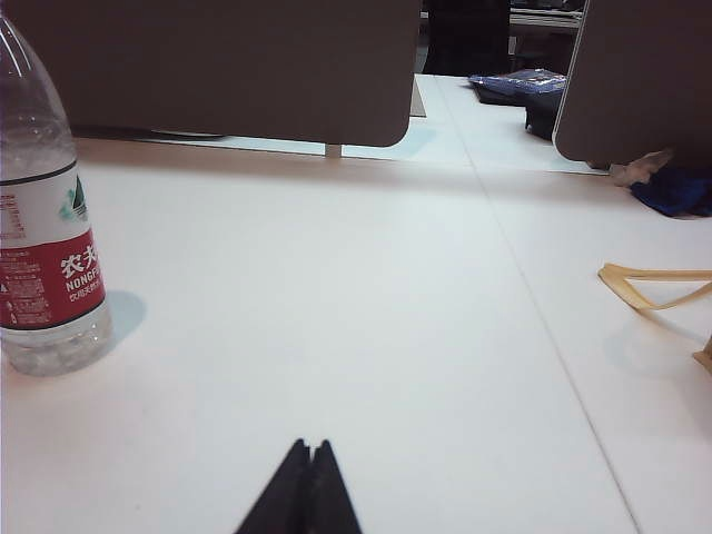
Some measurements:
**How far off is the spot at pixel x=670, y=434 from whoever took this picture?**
30.7 cm.

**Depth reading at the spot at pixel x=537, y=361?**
36.0 cm.

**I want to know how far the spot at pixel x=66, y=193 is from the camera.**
27.9 cm.

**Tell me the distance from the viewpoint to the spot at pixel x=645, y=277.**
46.8 cm.

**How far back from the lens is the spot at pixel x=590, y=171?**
73.2 cm.

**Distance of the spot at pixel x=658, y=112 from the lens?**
65.6 cm.

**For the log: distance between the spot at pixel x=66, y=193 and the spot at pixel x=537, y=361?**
31.7 cm.

